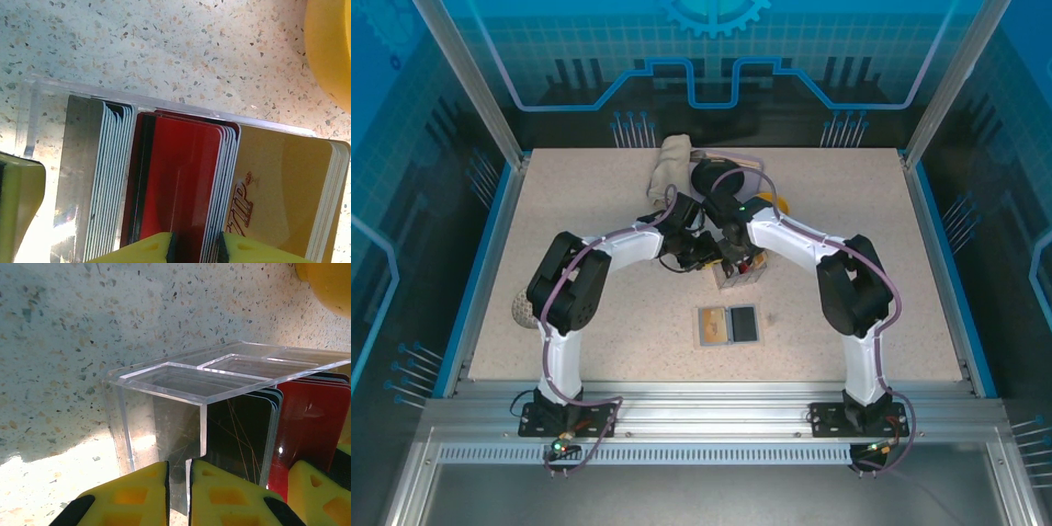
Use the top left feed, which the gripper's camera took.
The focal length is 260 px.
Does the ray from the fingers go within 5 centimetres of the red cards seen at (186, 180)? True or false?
true
